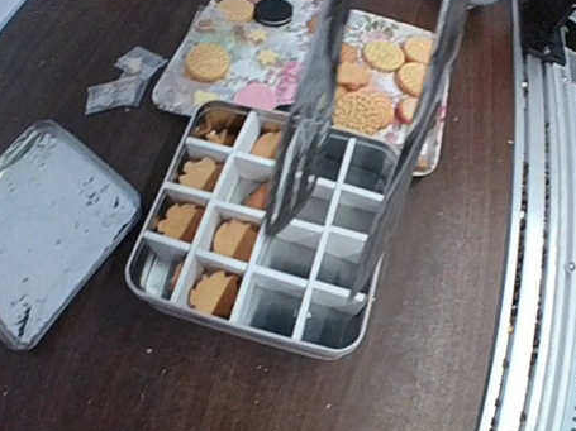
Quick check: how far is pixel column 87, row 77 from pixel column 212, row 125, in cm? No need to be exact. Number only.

19

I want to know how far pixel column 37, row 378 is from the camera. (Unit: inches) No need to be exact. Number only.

12

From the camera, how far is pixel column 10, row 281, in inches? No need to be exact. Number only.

14

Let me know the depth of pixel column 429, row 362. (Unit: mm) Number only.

333

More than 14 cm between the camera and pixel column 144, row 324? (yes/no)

Yes.

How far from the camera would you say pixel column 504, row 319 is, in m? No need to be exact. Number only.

0.35

